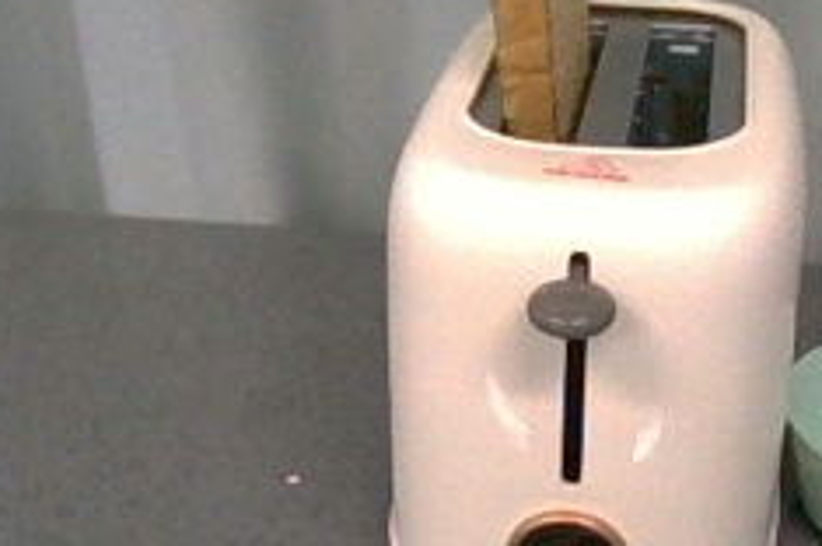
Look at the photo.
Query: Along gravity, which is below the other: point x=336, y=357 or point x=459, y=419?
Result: point x=336, y=357
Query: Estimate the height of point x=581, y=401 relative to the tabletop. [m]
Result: 0.105
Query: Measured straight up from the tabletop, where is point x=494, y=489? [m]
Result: 0.068
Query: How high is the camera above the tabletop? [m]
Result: 0.309
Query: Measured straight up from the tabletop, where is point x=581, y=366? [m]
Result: 0.117
